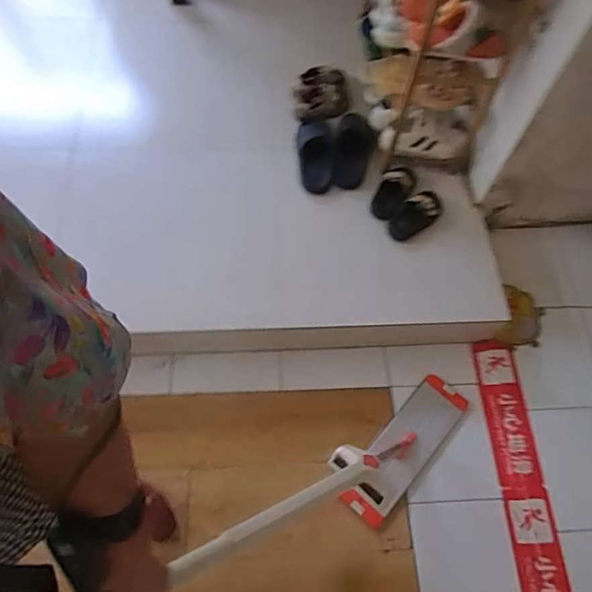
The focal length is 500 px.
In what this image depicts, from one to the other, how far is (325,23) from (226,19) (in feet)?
1.407

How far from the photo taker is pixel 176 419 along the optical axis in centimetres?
126.7

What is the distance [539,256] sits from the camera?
5.287 feet

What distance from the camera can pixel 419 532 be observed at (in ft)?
3.887

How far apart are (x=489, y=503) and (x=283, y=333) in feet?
2.194

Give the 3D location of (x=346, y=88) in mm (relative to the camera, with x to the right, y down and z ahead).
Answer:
(162, -664, 1584)

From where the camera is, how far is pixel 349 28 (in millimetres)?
1734

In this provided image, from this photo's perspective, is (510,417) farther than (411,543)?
Yes

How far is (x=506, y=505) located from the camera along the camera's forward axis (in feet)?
4.006

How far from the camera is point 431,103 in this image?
1.357m

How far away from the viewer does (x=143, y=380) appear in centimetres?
129.3

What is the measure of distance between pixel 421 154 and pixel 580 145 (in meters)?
0.402

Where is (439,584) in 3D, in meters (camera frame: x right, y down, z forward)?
(0.334, 0.668, 1.148)

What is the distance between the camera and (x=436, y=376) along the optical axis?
1350 millimetres

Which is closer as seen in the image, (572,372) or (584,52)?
(584,52)

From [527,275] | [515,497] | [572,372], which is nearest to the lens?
[515,497]

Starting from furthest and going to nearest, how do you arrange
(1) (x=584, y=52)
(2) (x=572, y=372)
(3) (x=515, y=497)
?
1. (2) (x=572, y=372)
2. (3) (x=515, y=497)
3. (1) (x=584, y=52)

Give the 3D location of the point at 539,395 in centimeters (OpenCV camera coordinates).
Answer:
(66.0, 26.9, 134.5)

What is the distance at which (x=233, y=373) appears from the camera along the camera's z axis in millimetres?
1335

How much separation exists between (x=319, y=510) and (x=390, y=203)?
83.8 centimetres

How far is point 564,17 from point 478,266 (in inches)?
23.65

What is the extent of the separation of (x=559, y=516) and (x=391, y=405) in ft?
1.584
